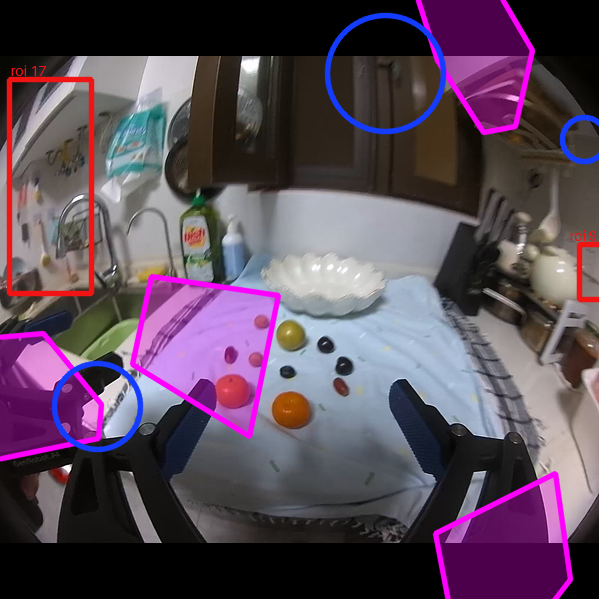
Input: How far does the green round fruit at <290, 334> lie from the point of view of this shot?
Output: 0.356 m
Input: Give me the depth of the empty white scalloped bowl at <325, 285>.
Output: 0.596 m
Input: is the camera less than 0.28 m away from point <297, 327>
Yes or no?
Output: No
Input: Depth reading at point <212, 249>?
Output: 0.559 m
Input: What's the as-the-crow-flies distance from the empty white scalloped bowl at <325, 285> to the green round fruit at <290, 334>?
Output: 0.273 m
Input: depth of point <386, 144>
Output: 0.521 m
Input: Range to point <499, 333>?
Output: 0.424 m
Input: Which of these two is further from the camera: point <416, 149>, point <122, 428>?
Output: Point <416, 149>
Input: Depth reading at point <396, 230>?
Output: 0.595 m
